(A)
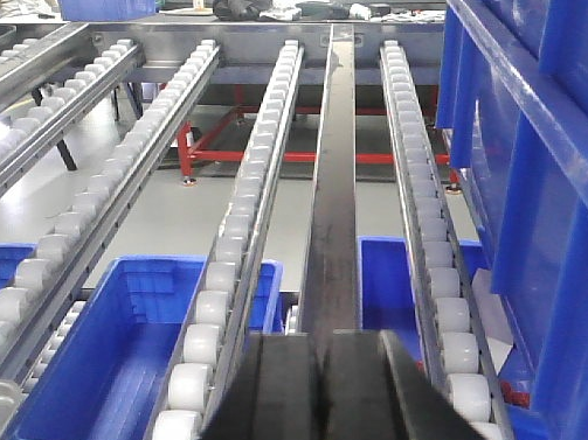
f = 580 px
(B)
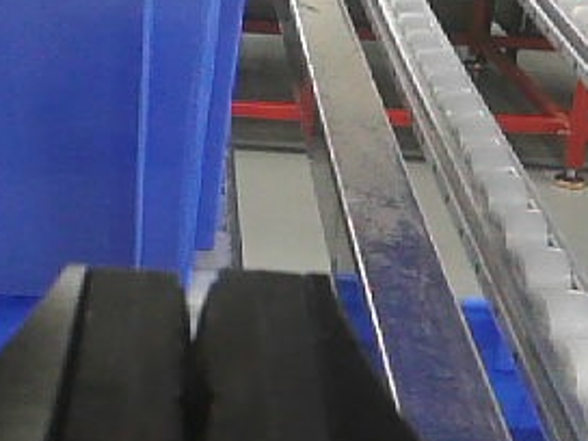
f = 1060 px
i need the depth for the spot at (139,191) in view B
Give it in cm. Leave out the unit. 42.1
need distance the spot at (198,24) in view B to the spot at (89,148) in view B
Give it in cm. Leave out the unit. 6.9
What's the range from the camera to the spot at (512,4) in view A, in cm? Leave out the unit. 39.5
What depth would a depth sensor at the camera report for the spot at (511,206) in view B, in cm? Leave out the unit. 57.7
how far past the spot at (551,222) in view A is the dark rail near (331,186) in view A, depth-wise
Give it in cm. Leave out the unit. 26.5
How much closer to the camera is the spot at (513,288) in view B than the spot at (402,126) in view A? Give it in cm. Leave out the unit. 17.1
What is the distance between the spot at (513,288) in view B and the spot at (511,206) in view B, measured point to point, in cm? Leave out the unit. 5.5
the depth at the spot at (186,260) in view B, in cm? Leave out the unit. 44.5
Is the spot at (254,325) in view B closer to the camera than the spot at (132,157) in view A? yes
